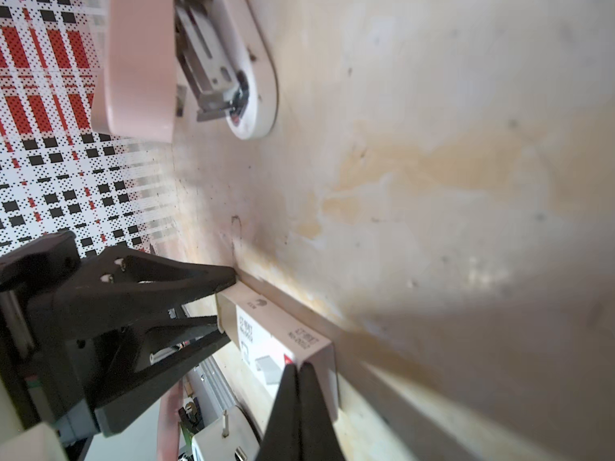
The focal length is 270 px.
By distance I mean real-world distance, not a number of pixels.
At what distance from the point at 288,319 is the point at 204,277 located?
0.064 metres

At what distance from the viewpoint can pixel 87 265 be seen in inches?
5.46

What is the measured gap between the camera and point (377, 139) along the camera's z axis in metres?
0.060

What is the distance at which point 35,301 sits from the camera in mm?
108

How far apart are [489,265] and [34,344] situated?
6.63 inches

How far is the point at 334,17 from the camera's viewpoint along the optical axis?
6.0 cm

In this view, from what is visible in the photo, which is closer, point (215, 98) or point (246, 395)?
point (215, 98)

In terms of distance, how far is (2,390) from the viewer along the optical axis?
0.107 meters

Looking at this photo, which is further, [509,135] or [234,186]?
[234,186]

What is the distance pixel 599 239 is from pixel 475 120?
0.022 meters

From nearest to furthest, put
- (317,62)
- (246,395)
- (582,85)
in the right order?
1. (582,85)
2. (317,62)
3. (246,395)

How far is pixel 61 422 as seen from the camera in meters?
0.119

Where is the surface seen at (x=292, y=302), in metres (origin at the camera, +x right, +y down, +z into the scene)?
(-0.006, 0.028, 0.115)

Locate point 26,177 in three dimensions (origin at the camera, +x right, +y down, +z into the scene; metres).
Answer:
(-0.610, -0.108, 0.553)

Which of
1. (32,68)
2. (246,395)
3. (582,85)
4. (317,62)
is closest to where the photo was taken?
(582,85)

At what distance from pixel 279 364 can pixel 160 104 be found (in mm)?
90

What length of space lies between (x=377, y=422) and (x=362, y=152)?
0.079 meters

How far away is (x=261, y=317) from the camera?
0.385 ft

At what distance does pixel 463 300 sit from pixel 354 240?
0.029 meters

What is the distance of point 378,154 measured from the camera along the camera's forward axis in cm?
6.1

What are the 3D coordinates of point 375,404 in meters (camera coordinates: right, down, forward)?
(0.021, 0.051, 0.087)

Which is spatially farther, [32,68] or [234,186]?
[32,68]

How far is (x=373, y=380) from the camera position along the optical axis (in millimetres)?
85
